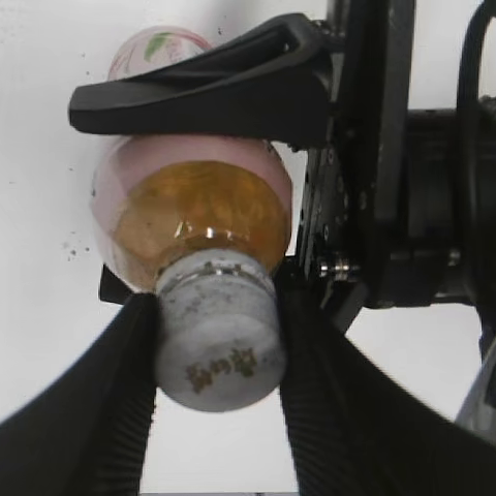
### How much jaw opening does the cap require? Report lengths in centimetres.
Width-wise, the cap comes in at 2.5 centimetres.

### i need the depth for the bottle
Report lengths in centimetres.
The depth of the bottle is 12.6 centimetres.

### Checking: how far is the cap from my camera right now? Report lengths in centimetres.
The cap is at a depth of 10.0 centimetres.

